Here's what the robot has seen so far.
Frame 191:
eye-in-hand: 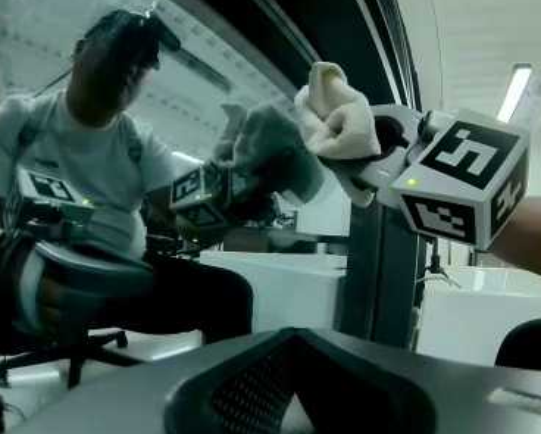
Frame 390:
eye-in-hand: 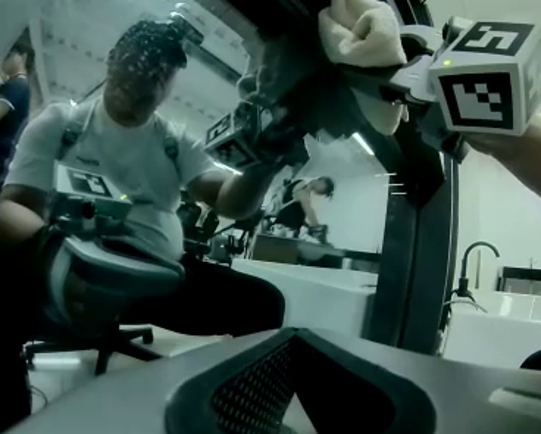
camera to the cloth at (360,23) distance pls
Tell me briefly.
Somewhere near 13.6 centimetres.
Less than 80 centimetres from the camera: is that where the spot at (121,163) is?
Yes
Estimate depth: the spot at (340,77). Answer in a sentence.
It's about 20.6 centimetres away.
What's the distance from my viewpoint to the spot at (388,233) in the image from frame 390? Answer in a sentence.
Its depth is about 55.4 centimetres.
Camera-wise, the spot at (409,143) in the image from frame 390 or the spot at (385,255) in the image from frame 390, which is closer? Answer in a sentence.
The spot at (409,143) in the image from frame 390 is closer.
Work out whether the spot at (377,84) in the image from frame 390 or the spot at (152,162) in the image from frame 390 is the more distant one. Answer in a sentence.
The spot at (152,162) in the image from frame 390 is farther.
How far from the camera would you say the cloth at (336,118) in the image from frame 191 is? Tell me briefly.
16.3 centimetres.
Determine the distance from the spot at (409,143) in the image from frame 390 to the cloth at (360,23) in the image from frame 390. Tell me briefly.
Roughly 32.8 centimetres.
